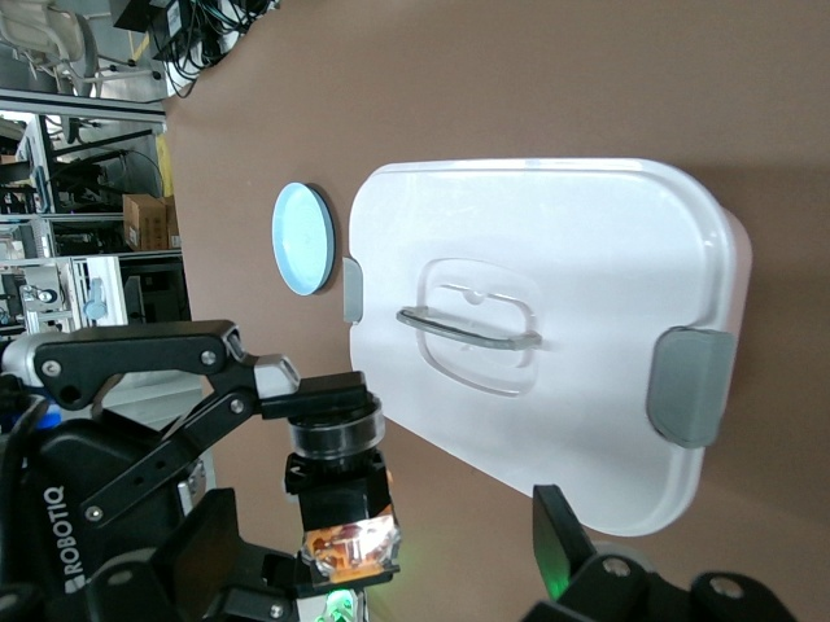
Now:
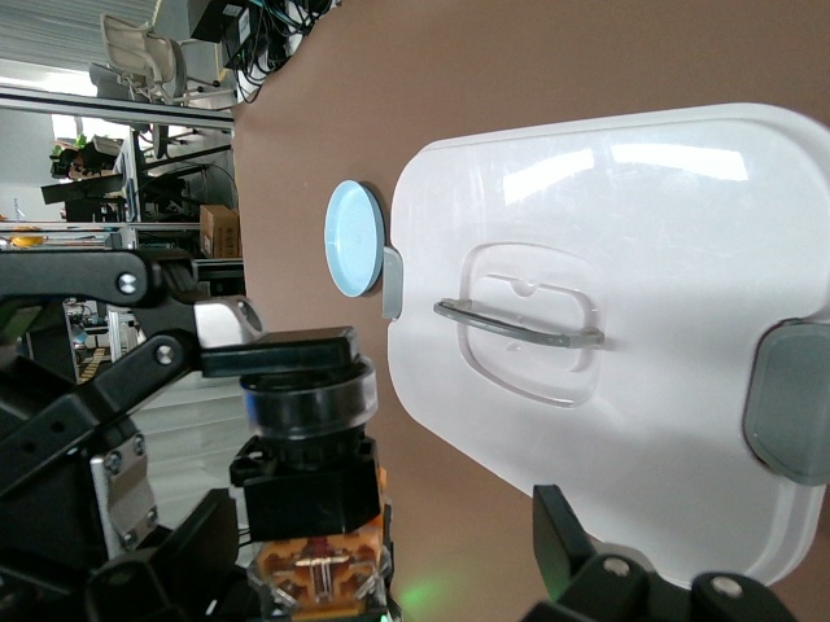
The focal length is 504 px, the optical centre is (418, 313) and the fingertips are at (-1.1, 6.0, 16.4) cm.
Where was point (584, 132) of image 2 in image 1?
[520, 171]
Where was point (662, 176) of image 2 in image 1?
[583, 213]
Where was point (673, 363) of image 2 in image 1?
[595, 360]
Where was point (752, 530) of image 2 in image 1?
[655, 483]
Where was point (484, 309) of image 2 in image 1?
[439, 314]
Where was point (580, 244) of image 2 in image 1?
[520, 262]
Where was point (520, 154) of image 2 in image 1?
[467, 185]
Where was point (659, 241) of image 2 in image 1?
[582, 264]
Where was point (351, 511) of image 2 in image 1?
[372, 504]
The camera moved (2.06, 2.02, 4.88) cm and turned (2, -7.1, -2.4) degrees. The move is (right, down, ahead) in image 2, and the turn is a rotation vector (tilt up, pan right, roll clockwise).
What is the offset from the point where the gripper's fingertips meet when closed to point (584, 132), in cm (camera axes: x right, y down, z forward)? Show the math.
In image 1: (520, 171)
Lens distortion: small
Corrected for the turn = (520, 171) rotated by (-2, 7.1, 2.4) degrees = (591, 191)
Parallax in y = 191 - 132 = 59 px
Pixels from centre = 191 - 313 = -122 px
Depth = (focal length · move down - pixels from centre · move ahead) / parallax = (504 · 2.02 - (-122) · 4.88) / 59 = (1018.08 - (-595.36)) / 59 = 1613.44 / 59 = 27.3 cm
Right of the camera = (x - centre x) · depth / focal length = (584 - 418) · 27.3 / 504 = 9.0 cm
Down from the camera = (y - centre y) · depth / focal length = (132 - 313) · 27.3 / 504 = -9.8 cm
From the fingertips = (right, down, depth) - fingertips = (9.0, -9.8, 27.3) - (-1.1, 6.0, 16.4) = (10.1, -15.8, 10.9) cm
Would closing now pinch that exact spot? no
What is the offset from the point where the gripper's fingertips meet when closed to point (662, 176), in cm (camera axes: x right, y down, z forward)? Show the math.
In image 1: (583, 213)
Lens distortion: small
Corrected for the turn = (583, 213) rotated by (-2, 7.1, 2.4) degrees = (658, 235)
Parallax in y = 235 - 176 = 59 px
Pixels from centre = 235 - 313 = -78 px
Depth = (focal length · move down - pixels from centre · move ahead) / parallax = (504 · 2.02 - (-78) · 4.88) / 59 = (1018.08 - (-380.64)) / 59 = 1398.72 / 59 = 23.7 cm
Right of the camera = (x - centre x) · depth / focal length = (662 - 418) · 23.7 / 504 = 11.5 cm
Down from the camera = (y - centre y) · depth / focal length = (176 - 313) · 23.7 / 504 = -6.4 cm
From the fingertips = (right, down, depth) - fingertips = (11.5, -6.4, 23.7) - (-1.1, 6.0, 16.4) = (12.6, -12.4, 7.3) cm
Would closing now pinch that exact spot? no
